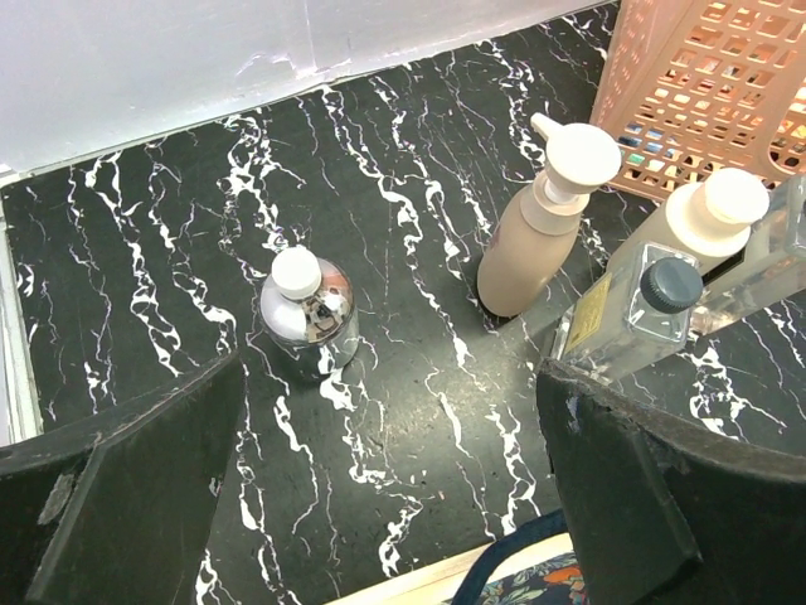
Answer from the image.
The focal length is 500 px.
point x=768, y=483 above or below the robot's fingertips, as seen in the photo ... below
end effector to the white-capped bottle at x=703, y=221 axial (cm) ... 21.3
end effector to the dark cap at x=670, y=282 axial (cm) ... 13.3
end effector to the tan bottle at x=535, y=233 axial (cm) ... 19.9
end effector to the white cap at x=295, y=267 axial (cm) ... 14.5
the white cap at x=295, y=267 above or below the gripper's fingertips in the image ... above
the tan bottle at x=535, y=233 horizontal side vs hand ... right
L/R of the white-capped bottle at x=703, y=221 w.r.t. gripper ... right
